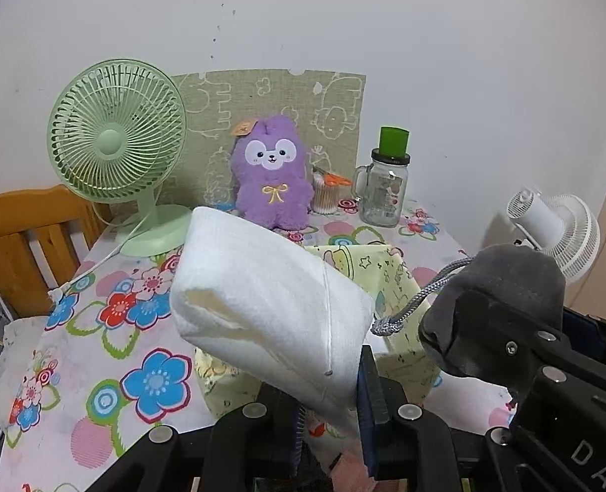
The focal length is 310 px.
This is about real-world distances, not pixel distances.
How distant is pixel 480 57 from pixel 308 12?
0.404 meters

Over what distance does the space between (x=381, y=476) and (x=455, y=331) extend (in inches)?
2.90

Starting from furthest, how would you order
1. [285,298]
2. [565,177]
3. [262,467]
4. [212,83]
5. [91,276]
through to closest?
[565,177], [212,83], [91,276], [285,298], [262,467]

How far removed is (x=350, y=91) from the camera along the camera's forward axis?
560 mm

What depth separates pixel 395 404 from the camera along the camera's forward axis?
7.5 cm

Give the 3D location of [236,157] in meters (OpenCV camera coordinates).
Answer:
(-0.122, -0.160, 0.531)

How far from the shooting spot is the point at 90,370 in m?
0.275

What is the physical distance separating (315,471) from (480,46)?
2.698 feet

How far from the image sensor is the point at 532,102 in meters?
0.593

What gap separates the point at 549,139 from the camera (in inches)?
25.82

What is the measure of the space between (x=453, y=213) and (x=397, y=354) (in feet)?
2.165

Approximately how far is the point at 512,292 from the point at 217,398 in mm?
198

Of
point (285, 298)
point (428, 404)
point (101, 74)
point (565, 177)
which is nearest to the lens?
point (285, 298)

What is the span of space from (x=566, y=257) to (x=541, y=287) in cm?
69.5

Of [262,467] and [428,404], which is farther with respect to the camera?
[428,404]

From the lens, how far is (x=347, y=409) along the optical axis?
8.8 cm

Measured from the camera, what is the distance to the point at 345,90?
55.8 cm

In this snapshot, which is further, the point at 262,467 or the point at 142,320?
the point at 142,320

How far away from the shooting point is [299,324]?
85 mm

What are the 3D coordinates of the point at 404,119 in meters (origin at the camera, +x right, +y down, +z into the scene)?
(0.215, -0.280, 0.602)

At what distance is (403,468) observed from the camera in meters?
0.057

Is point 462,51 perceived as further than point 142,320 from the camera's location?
Yes

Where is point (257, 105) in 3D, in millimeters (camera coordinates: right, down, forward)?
(-93, -274, 552)
